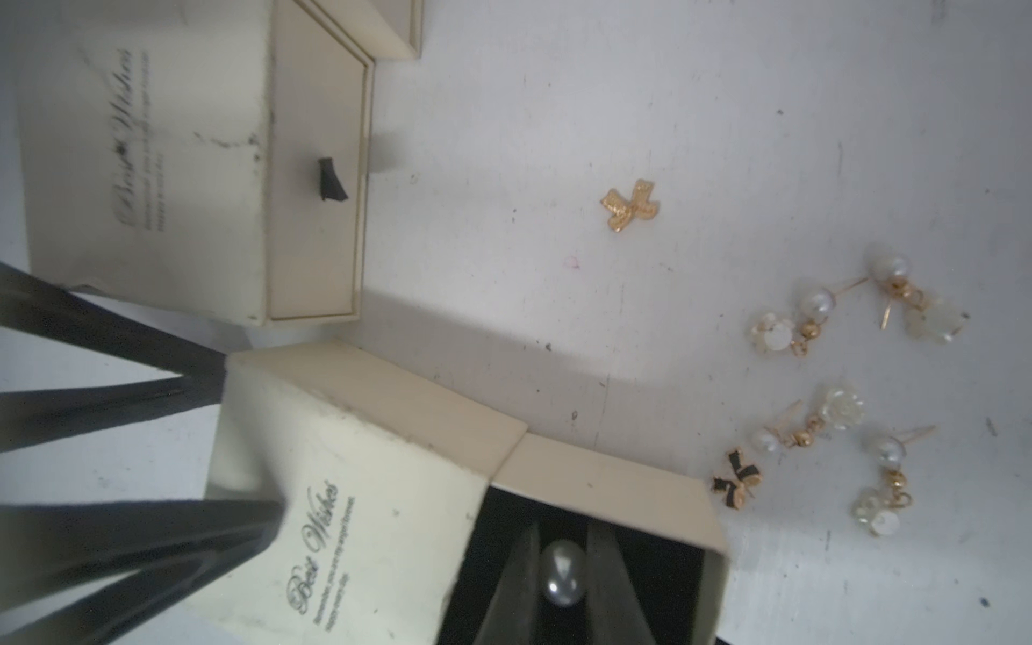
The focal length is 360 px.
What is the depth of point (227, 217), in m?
0.094
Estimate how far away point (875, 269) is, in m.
0.101
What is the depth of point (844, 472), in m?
0.107
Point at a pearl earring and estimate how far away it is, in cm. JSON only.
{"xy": [937, 319], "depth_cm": 10.0}
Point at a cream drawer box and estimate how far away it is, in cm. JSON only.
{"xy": [188, 106], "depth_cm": 9.3}
